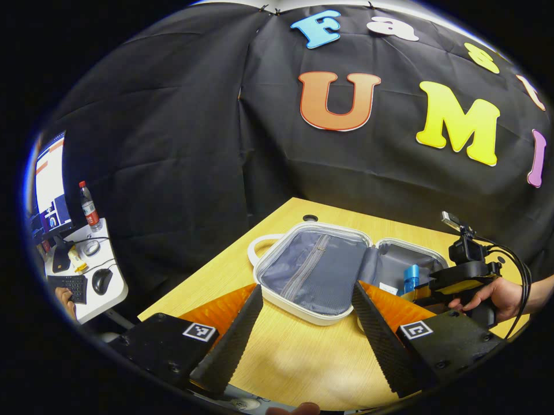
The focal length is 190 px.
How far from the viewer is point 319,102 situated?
0.549 meters

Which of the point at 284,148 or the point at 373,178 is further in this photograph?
the point at 284,148

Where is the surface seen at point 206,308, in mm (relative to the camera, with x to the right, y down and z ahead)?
(-51, 75, 99)

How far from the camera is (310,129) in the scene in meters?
0.606

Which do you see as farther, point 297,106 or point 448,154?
point 297,106

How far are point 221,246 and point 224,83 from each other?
85.6 centimetres

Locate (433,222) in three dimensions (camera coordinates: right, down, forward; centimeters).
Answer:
(58.5, 6.3, 50.2)

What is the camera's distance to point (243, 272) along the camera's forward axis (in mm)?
380

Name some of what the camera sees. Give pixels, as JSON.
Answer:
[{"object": "counter", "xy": [288, 357]}]

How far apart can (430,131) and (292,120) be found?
0.505m

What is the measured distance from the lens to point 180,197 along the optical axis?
71.2cm

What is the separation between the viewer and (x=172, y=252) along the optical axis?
77.3cm

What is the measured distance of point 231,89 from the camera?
613 millimetres

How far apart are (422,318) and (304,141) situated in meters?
0.675

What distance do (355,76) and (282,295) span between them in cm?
75.9

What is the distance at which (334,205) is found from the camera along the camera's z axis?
2.262ft

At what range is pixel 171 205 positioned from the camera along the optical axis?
2.312 feet

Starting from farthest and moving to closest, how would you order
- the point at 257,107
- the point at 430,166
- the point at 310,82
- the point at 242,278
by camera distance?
the point at 257,107, the point at 310,82, the point at 430,166, the point at 242,278
